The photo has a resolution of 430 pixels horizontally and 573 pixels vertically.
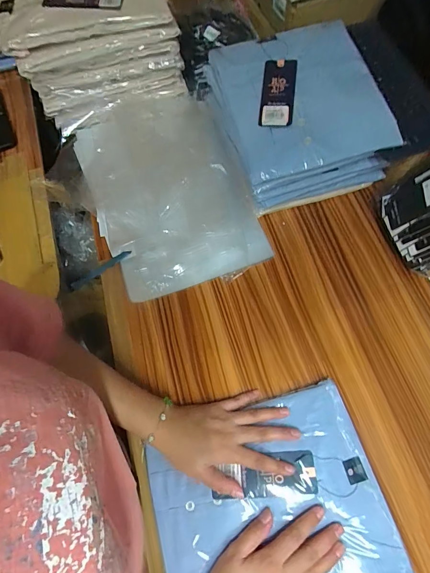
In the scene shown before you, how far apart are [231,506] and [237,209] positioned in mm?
392

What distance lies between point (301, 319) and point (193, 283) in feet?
0.58

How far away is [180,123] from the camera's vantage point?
0.53m

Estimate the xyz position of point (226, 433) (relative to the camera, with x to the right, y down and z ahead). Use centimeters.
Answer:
(1.4, 17.6, 39.8)

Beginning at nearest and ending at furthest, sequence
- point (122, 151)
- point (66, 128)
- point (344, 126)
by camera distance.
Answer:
point (344, 126) → point (122, 151) → point (66, 128)

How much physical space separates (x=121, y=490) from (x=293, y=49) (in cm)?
61.7

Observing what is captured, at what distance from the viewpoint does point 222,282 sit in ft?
1.67

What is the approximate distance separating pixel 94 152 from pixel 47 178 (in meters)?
0.11

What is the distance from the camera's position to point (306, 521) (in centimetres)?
36.4

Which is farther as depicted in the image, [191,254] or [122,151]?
[122,151]

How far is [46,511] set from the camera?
18.4cm

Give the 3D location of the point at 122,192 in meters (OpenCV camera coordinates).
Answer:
(-0.149, -0.152, 0.534)

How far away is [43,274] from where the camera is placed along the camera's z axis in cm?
53.5

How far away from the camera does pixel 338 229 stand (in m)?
0.54

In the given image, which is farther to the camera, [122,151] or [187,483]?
[122,151]

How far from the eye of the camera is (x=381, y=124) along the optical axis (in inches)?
17.65

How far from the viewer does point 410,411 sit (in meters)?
0.47

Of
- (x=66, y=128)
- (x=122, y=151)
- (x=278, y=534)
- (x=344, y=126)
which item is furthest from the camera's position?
(x=66, y=128)

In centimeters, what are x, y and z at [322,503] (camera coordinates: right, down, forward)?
(12.0, 24.2, 37.0)

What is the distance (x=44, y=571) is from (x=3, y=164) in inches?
25.67

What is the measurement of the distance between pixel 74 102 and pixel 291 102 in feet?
1.28

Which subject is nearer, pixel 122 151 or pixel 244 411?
pixel 244 411

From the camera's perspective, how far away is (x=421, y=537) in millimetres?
399
